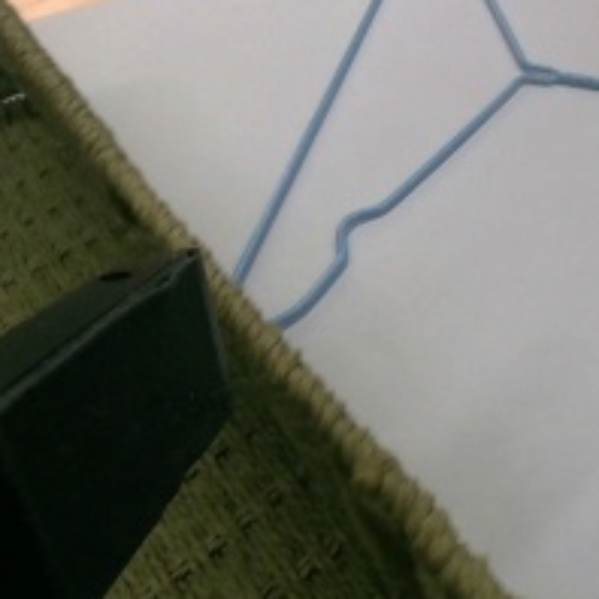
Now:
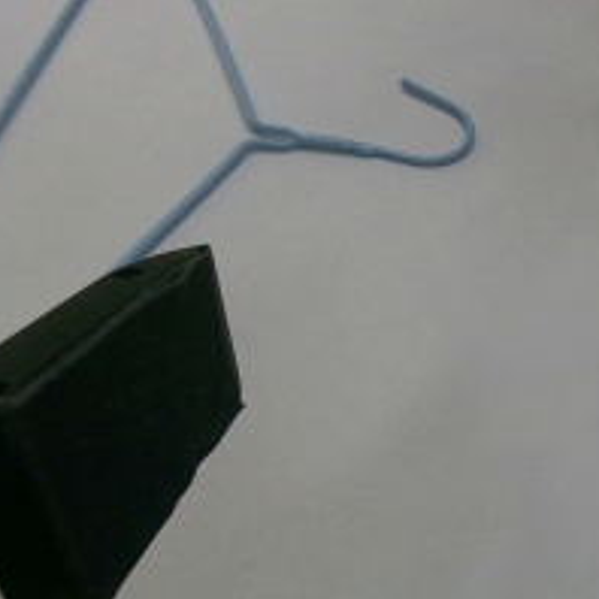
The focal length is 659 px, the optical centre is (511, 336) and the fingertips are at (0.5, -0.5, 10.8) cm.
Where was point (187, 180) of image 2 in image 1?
[477, 102]
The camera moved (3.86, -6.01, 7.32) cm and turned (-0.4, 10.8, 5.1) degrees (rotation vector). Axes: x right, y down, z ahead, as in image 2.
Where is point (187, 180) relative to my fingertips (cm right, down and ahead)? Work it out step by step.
Same point in image 1: (477, 102)
Lens distortion: small
Without the rotation = (477, 102) rotated by (0.4, -10.8, -5.1) degrees = (328, 99)
Disparity in x = 328 - 187 = 141 px
Pixels from centre = 328 - 511 = -183 px
Depth = (focal length * move right - pixels from centre * move ahead) / disparity = (659 * 3.86 - (-183) * 7.32) / 141 = (2543.74 - (-1339.56)) / 141 = 3883.3 / 141 = 27.5 cm
Right of the camera = (x - centre x) * depth / focal length = (187 - 511) * 27.5 / 659 = -13.5 cm
Down from the camera = (y - centre y) * depth / focal length = (180 - 336) * 27.5 / 659 = -6.5 cm
From the fingertips = (right, down, depth) - fingertips = (-13.5, -6.5, 27.5) - (0.5, -0.5, 10.8) = (-14.0, -6.0, 16.7) cm
Between the fingers? no
